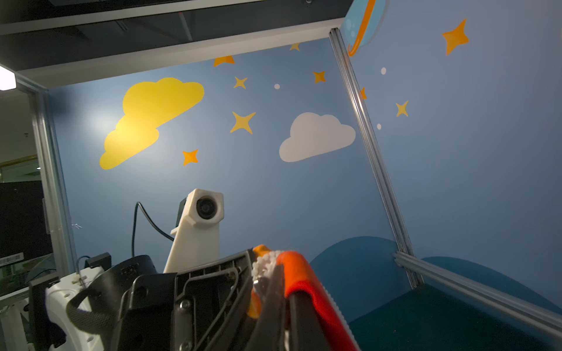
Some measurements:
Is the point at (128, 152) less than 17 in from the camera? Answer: nope
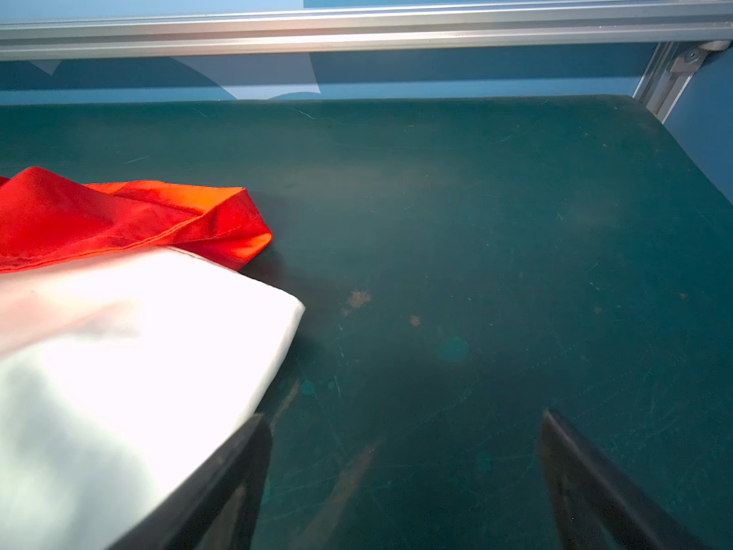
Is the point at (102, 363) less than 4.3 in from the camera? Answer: nope
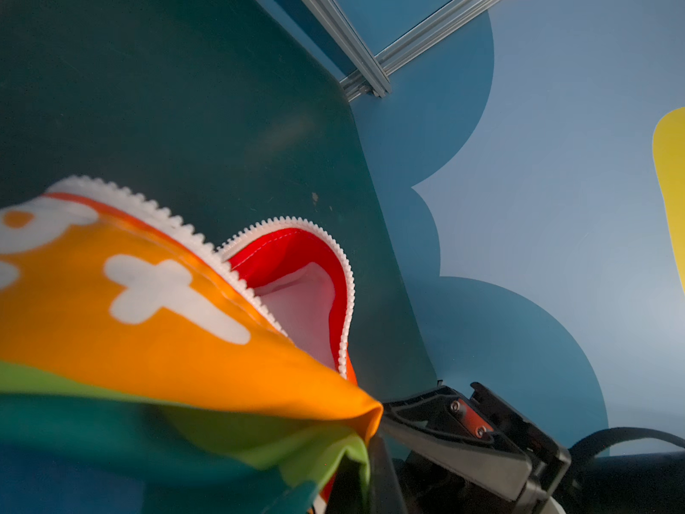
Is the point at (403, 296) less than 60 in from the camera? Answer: yep
